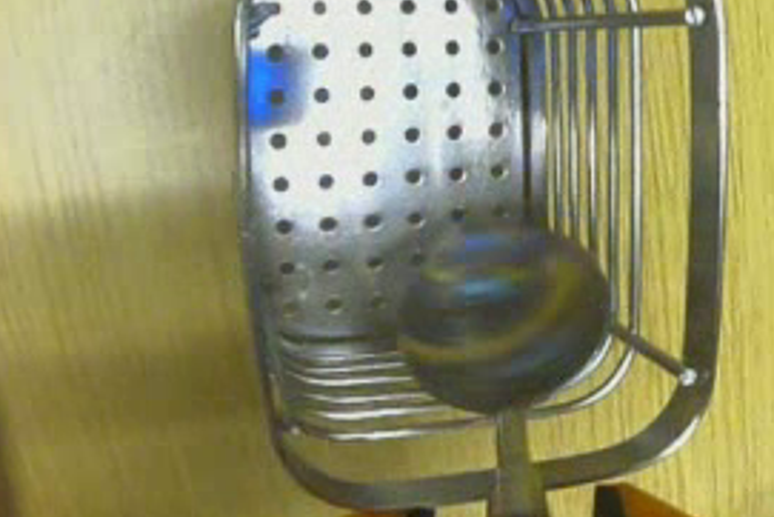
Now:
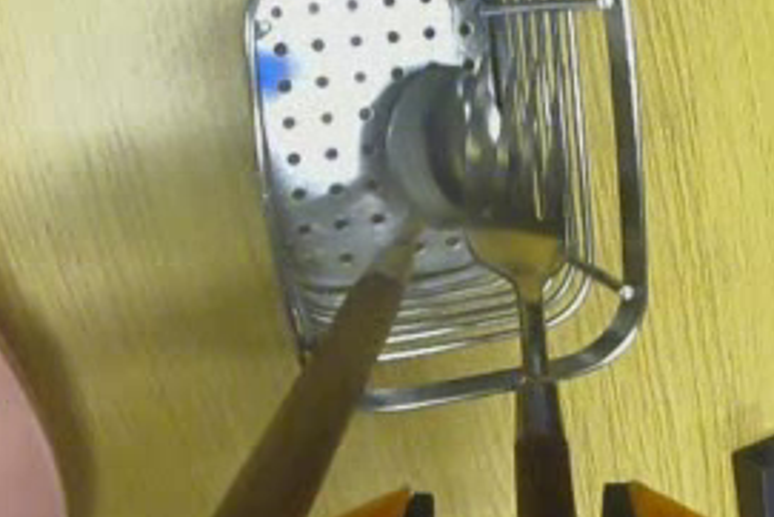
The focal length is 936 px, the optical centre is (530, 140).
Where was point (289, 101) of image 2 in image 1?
[282, 115]
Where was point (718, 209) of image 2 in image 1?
[752, 271]
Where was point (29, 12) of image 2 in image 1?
out of view
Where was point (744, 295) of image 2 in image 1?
out of view
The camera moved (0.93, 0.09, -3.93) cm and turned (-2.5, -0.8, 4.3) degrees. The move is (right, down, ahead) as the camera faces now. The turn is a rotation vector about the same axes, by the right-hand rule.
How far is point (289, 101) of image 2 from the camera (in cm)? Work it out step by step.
Same point in image 1: (282, 115)
Lens distortion: small
Without the rotation = (282, 115) rotated by (2.5, 0.8, -4.3) degrees = (293, 92)
Shift in y = 92 - 101 = -9 px, too small to triangulate
Depth by eye: about 25.6 cm
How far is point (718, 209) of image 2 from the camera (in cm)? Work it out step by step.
Same point in image 1: (752, 271)
Lens distortion: too large to triangulate
Depth by eye: about 31.6 cm
